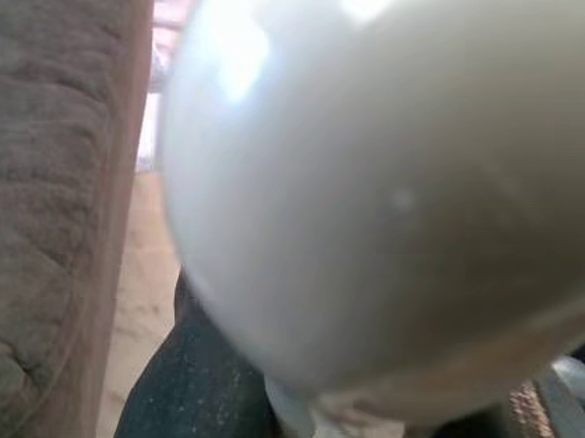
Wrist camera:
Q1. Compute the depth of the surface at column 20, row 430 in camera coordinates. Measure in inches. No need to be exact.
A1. roughly 11 in

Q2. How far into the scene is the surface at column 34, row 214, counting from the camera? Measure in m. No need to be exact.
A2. roughly 0.33 m

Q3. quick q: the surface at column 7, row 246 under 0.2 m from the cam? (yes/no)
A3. no

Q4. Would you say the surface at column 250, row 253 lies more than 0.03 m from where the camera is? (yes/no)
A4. yes

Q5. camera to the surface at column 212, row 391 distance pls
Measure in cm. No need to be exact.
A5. roughly 7 cm

